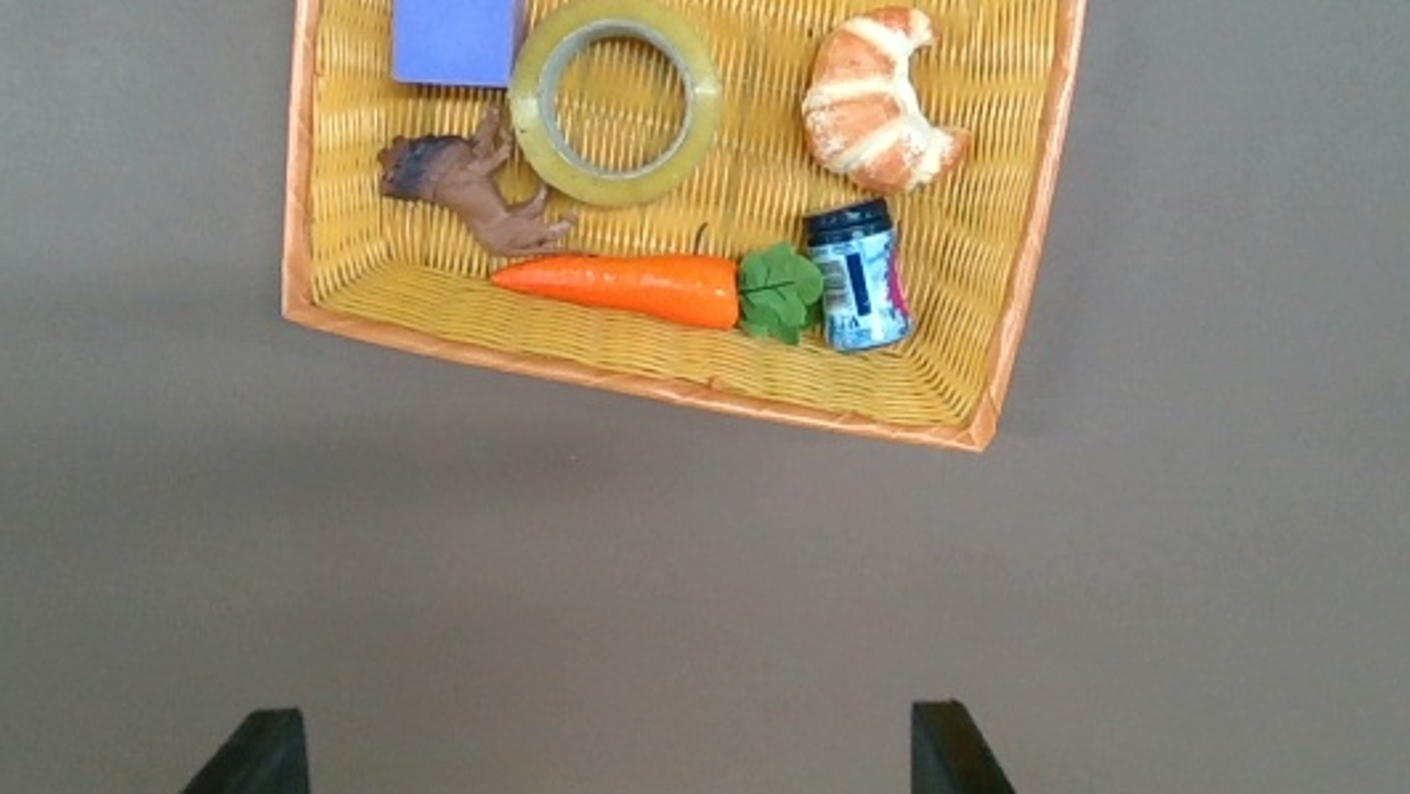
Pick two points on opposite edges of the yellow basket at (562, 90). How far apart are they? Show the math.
Actual span ~ 38.8 cm
Opposite edges: (295, 42), (1052, 180)
Apparent span = sqrt((1052 - 295)**2 + (180 - 42)**2) = 769 px
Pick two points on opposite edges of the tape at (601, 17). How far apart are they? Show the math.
Actual span ~ 11.1 cm
Opposite edges: (511, 99), (720, 99)
Apparent span = 720 - 511 = 209 px
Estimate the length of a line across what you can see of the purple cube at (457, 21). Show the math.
Actual span ~ 6.5 cm
Opposite edges: (394, 21), (524, 21)
Apparent span = 524 - 394 = 130 px
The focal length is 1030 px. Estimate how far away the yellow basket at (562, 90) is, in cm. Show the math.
Distance = focal length * actual span / apparent span = 1030 * 38.8 / 769 = 52.0 cm
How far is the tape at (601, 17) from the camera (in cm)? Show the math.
Distance = focal length * actual span / apparent span = 1030 * 11.1 / 209 = 54.7 cm
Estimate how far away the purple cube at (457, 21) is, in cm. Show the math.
Distance = focal length * actual span / apparent span = 1030 * 6.5 / 130 = 51.5 cm
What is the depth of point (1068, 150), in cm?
57.5
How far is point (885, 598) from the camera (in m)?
0.622
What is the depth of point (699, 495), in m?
0.613
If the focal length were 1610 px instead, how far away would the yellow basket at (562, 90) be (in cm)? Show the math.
Distance = focal length * actual span / apparent span = 1610 * 38.8 / 769 = 81.2 cm
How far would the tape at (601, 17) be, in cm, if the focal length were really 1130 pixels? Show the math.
Distance = focal length * actual span / apparent span = 1130 * 11.1 / 209 = 60.0 cm
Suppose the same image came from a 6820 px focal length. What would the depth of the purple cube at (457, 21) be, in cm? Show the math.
Distance = focal length * actual span / apparent span = 6820 * 6.5 / 130 = 341.0 cm
